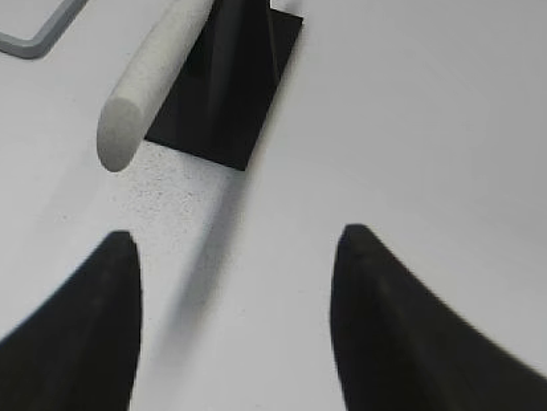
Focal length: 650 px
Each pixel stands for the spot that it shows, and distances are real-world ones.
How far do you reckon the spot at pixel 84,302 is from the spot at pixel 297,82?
about 398 millimeters
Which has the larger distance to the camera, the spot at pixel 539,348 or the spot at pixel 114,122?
the spot at pixel 539,348
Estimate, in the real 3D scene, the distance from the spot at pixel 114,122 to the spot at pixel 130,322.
about 165 millimeters
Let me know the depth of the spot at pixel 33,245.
about 376 millimeters
